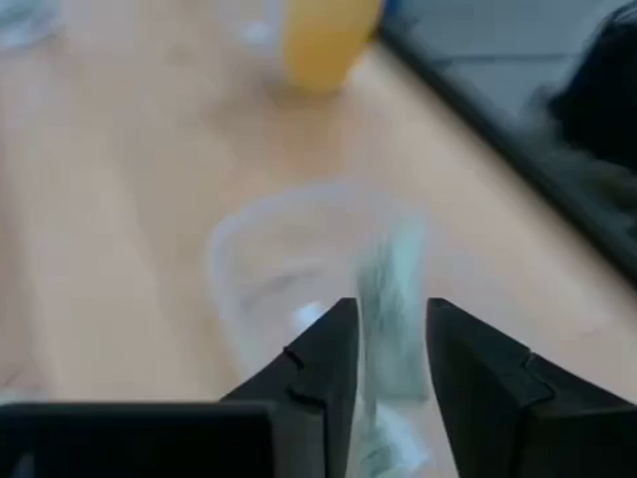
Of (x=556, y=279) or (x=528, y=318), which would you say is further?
(x=556, y=279)

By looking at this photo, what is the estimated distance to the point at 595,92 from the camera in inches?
59.31

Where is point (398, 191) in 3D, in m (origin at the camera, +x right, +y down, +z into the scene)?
(0.053, -0.031, 0.282)

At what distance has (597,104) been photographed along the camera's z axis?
1.53m

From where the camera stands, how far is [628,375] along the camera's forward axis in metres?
0.23

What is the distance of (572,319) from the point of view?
0.24 m

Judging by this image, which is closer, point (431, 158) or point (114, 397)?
point (114, 397)

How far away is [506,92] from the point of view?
2.11m

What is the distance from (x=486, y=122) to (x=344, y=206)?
0.16 metres

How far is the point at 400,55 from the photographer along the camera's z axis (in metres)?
0.39

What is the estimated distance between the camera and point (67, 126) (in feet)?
0.83

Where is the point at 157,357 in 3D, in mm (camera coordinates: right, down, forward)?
(-65, 49, 181)

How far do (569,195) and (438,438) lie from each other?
0.20 meters

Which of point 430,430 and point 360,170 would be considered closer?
point 430,430

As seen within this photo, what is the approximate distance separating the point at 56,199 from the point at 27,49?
139mm

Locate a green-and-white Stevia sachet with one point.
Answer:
[392, 308]

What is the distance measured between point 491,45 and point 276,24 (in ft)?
8.32

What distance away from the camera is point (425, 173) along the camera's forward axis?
301 mm
